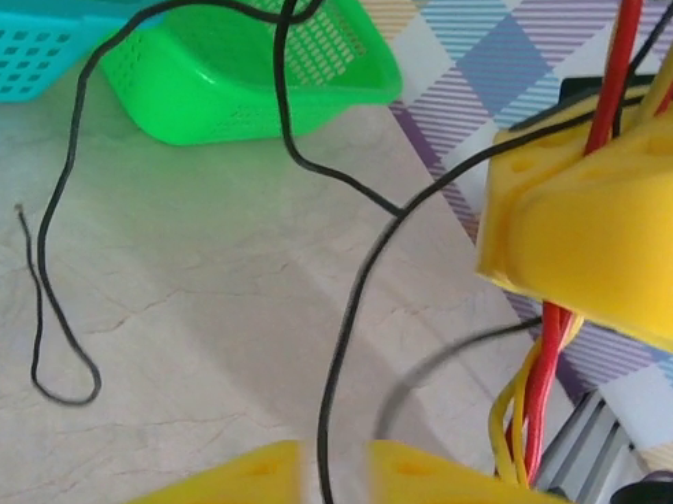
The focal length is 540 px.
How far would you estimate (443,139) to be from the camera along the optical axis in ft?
2.38

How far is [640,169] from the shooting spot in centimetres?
8.3

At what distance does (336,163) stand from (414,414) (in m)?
0.25

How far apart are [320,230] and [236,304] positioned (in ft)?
0.41

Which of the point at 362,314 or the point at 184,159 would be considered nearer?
the point at 184,159

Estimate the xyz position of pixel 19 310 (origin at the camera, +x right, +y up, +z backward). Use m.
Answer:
(-0.157, -0.029, -0.263)

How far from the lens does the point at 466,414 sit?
1.498 ft

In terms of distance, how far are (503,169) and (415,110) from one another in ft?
2.21

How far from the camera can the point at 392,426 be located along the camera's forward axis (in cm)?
39.1

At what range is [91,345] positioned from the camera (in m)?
0.28

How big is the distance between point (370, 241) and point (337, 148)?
110 millimetres

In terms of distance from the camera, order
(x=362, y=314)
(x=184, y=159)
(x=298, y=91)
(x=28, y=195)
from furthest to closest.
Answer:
(x=362, y=314) → (x=184, y=159) → (x=298, y=91) → (x=28, y=195)

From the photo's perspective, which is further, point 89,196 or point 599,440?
point 599,440

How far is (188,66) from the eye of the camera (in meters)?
0.30

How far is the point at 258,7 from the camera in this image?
53.9cm

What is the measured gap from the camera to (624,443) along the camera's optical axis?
624mm

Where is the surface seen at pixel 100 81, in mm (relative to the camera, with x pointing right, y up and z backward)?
(-166, 120, -378)
